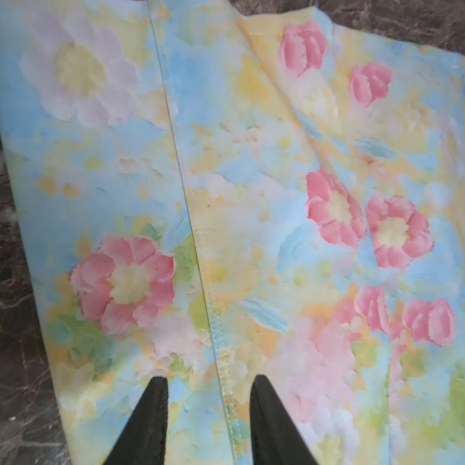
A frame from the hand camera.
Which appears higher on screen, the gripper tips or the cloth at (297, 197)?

the cloth at (297, 197)

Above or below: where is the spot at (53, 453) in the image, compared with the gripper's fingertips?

below

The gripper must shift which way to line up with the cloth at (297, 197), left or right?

right

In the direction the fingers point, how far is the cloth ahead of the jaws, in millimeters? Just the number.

83

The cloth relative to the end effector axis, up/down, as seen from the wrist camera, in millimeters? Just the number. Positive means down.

-40

